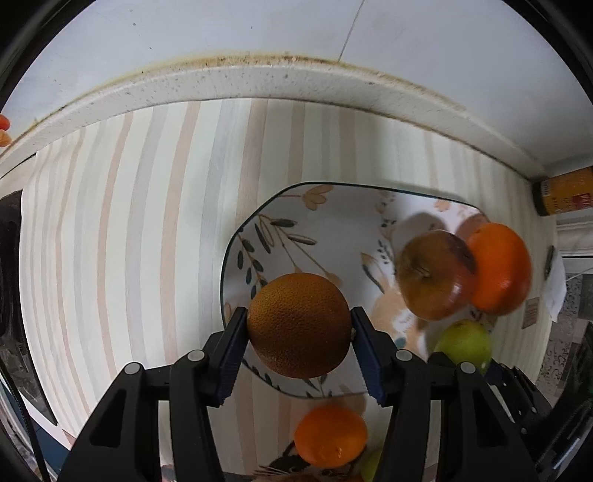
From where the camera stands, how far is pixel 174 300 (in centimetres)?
16.5

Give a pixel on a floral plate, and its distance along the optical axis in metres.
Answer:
(315,222), 0.168 metres

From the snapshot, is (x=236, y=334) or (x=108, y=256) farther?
(x=108, y=256)

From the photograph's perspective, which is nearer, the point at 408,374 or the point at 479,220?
the point at 408,374

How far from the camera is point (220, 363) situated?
70 mm

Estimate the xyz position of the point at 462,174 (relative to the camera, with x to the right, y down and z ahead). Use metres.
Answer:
(0.193, -0.091, 0.205)

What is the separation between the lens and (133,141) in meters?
0.16

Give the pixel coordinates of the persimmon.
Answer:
(500, 266)

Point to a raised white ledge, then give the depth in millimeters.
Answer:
(259, 79), 156 millimeters

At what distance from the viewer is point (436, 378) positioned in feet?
0.20

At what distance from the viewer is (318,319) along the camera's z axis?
93 millimetres

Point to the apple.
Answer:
(433,276)

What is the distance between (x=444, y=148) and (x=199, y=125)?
0.26 m

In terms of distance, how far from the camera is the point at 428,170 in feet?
0.65

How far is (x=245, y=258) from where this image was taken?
152mm

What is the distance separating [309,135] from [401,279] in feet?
0.47

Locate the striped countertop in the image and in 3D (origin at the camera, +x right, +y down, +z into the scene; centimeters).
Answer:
(111, 222), at (-17.5, -2.7, 15.9)

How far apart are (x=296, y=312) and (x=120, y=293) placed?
17.3 cm

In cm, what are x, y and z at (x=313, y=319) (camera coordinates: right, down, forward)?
(0.6, 2.9, 9.3)

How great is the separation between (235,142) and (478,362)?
0.881 ft

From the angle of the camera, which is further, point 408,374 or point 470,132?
point 470,132

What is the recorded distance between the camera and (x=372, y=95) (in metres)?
0.17
